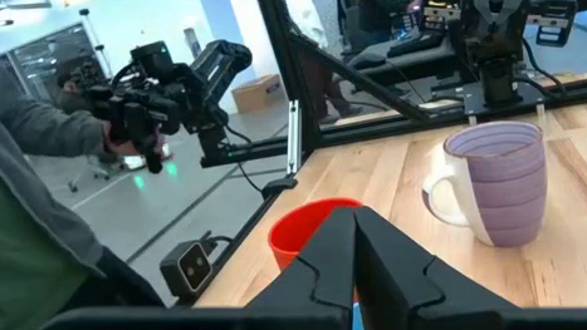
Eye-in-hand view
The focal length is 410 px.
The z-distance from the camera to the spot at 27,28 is 4505 mm.
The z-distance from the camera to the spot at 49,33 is 4541 mm.
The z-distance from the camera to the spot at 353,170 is 670 mm.
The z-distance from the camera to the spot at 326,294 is 63 mm.
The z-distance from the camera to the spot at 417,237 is 439 mm.
